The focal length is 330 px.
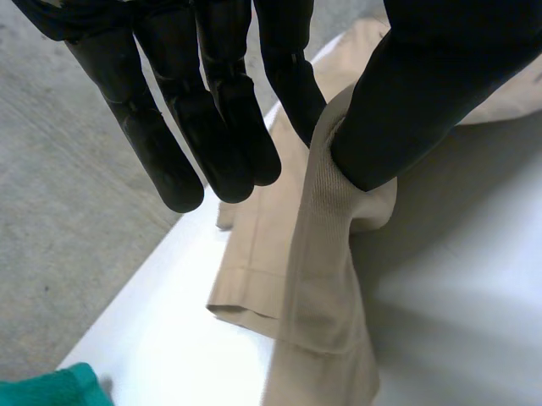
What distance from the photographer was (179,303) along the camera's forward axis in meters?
0.400

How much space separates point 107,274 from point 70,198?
0.498 feet

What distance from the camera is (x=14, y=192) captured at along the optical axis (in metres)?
0.535

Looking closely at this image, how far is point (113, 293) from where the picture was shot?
61.3 cm

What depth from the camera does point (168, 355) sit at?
13.13 inches

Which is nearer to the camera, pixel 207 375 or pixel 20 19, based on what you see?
pixel 207 375

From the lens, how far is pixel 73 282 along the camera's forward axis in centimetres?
57.9

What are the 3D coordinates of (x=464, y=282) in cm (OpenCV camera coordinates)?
(11.3, 4.5, 19.3)

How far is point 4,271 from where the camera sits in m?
0.527

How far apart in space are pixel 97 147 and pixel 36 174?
0.350 feet

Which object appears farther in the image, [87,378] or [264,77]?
[264,77]

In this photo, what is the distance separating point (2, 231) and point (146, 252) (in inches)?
8.89

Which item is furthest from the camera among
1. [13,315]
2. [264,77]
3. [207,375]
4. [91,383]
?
[264,77]

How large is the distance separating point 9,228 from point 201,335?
1.393ft

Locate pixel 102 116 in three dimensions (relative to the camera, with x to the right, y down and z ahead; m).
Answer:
(-0.312, -0.165, 0.607)

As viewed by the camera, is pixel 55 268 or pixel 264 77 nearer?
pixel 55 268

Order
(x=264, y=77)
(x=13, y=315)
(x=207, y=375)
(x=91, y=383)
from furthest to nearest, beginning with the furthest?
(x=264, y=77) > (x=13, y=315) > (x=91, y=383) > (x=207, y=375)

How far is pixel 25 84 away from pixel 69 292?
0.358 m

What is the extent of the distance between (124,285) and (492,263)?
0.604 meters

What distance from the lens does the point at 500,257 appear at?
190 mm

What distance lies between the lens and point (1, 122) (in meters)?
0.527

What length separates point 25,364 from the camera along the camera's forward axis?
1.774 ft

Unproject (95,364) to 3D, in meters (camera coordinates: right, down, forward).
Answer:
(-0.243, 0.218, 0.453)
